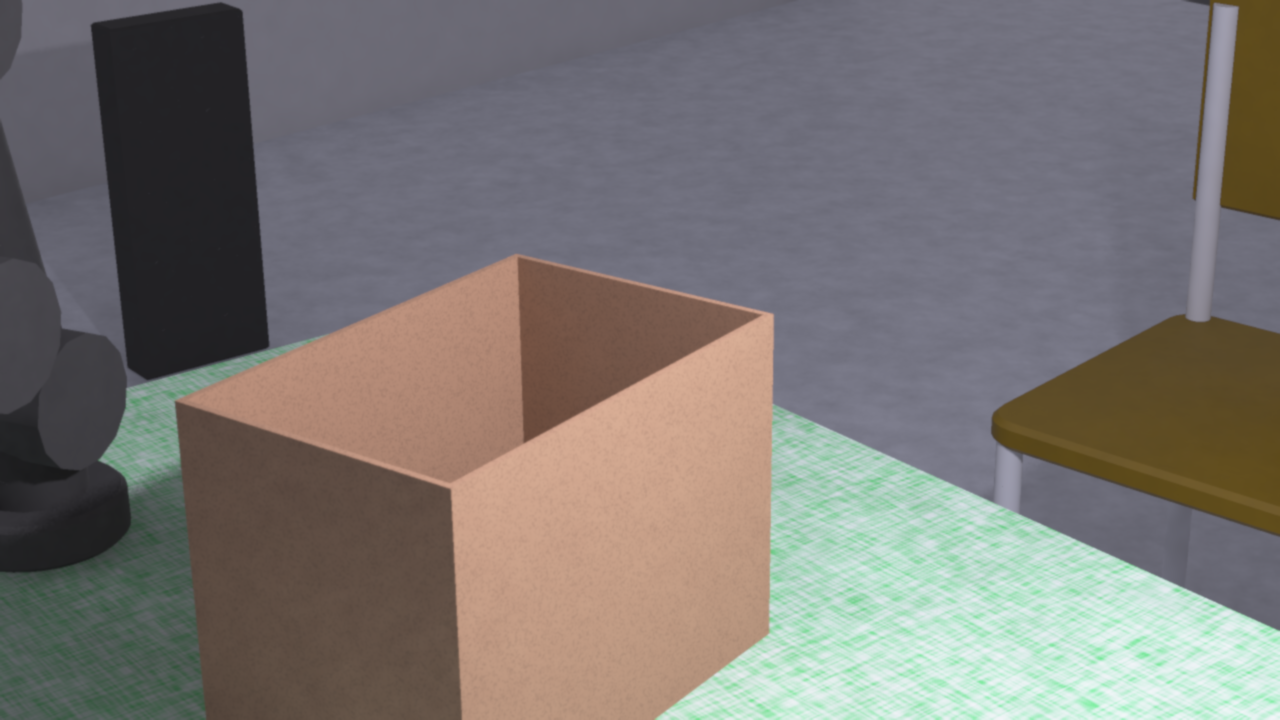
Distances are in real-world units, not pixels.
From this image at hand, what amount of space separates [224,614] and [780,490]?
500 millimetres

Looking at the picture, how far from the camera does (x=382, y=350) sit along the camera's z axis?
1302 mm

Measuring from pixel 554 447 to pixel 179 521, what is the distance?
1.636ft

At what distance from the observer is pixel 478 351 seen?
1.38m

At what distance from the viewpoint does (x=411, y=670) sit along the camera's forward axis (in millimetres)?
1126

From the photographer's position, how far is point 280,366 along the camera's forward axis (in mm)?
1231

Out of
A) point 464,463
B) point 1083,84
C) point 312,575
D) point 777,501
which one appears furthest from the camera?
point 1083,84

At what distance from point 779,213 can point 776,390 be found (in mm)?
925

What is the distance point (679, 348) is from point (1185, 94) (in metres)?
4.04

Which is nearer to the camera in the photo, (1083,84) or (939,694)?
(939,694)

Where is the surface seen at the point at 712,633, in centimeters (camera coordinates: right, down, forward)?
(4.5, 16.8, 131.1)

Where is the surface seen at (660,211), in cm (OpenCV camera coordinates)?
(4.1, -30.0, 430.8)

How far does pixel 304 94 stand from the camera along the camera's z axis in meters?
4.87

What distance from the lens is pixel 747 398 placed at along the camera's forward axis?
4.218 ft

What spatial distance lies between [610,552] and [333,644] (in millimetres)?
162

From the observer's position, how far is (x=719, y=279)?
3.93 metres

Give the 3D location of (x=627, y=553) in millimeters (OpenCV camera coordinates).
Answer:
(-7, 110, 1212)

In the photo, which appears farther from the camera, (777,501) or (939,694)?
(777,501)

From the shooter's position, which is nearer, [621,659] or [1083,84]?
[621,659]

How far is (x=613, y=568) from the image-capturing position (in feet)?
3.95

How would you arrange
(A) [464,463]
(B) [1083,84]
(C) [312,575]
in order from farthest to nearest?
(B) [1083,84] > (A) [464,463] > (C) [312,575]

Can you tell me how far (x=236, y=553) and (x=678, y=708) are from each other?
11.33 inches

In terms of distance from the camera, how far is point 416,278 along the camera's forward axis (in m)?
3.95
